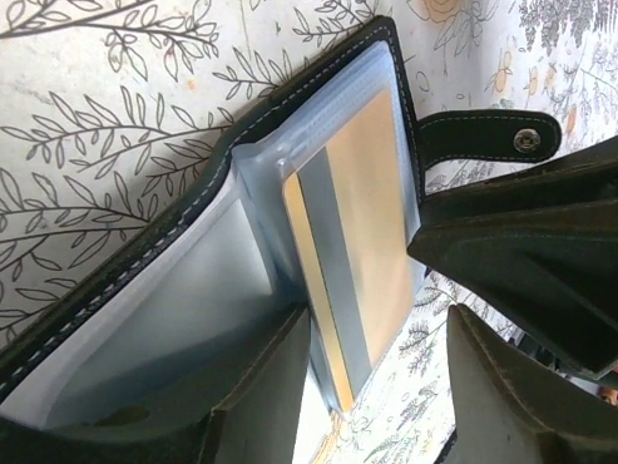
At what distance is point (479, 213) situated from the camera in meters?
0.191

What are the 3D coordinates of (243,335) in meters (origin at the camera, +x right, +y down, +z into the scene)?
(-0.015, 0.025, 0.135)

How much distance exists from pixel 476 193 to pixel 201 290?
0.358 ft

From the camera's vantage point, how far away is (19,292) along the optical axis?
4.08 inches

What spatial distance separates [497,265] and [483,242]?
0.011 meters

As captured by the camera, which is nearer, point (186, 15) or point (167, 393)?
point (167, 393)

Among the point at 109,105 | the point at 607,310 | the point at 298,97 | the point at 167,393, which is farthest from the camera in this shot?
the point at 607,310

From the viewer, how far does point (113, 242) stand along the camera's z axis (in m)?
0.115

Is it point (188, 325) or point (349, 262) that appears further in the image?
point (349, 262)

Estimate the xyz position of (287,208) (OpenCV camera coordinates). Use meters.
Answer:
(-0.004, -0.005, 0.126)

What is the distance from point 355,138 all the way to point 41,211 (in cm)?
7.6

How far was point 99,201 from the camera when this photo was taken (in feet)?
0.366

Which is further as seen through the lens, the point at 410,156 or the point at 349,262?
the point at 410,156

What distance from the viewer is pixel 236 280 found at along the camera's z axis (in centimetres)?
12.9

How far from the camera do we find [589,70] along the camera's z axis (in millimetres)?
368

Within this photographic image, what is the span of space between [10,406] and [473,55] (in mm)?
201

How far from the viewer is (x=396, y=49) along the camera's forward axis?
0.174 meters

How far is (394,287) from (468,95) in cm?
9.6

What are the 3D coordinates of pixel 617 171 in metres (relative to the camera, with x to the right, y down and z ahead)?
(0.104, -0.021, 0.169)

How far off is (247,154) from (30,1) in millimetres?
46

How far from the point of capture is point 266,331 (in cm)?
12.0

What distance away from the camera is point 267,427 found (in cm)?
9.4

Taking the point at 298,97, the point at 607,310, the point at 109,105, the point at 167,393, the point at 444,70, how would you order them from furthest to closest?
the point at 444,70
the point at 607,310
the point at 298,97
the point at 109,105
the point at 167,393
